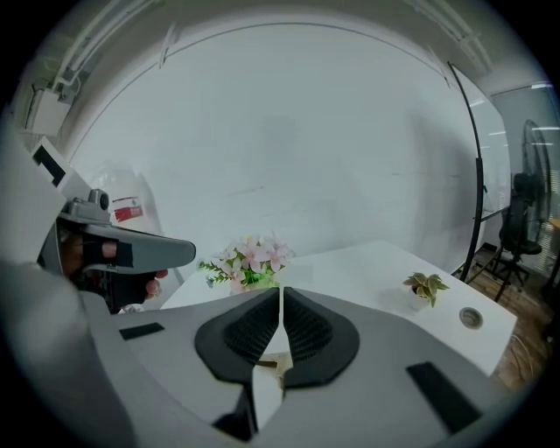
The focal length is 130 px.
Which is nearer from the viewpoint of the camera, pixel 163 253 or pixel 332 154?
pixel 163 253

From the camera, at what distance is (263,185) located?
0.541 m

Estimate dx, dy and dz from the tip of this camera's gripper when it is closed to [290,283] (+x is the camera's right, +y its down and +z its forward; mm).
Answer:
(36, 137, 283)

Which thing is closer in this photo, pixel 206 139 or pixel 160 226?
pixel 206 139

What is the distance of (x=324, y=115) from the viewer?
18.90 inches

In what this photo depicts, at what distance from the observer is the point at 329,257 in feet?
1.637

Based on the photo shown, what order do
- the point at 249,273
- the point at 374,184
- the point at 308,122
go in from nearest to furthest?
the point at 249,273 → the point at 308,122 → the point at 374,184

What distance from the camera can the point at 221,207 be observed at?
1.825 ft

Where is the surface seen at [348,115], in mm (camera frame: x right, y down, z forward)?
(313, -505, 478)

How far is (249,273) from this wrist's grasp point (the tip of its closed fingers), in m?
0.182

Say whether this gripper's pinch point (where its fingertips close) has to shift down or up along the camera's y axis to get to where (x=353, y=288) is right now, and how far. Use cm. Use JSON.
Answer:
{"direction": "down", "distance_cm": 12.7}

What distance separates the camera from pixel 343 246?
600 millimetres

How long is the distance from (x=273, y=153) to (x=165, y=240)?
0.525 meters

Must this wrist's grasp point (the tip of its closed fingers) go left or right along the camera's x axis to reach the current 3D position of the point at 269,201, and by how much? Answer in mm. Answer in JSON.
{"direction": "left", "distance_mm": 47}

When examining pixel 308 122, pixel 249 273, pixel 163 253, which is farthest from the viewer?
pixel 308 122

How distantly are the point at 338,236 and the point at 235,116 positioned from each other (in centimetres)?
72.0

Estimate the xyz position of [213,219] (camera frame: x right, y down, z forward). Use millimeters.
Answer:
(-310, -17, 566)

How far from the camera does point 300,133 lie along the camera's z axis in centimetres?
49.9

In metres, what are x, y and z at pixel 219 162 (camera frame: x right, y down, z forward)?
(-0.273, -0.264, 0.517)

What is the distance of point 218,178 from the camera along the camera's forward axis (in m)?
0.531

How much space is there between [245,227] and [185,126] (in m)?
0.585

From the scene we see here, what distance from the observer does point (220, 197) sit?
54.7 cm

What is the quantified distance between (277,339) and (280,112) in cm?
76.1

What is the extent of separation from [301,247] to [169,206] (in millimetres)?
689

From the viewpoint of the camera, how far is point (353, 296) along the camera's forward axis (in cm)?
29.0

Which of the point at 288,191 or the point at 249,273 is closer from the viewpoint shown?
the point at 249,273

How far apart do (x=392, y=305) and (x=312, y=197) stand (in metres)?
0.465
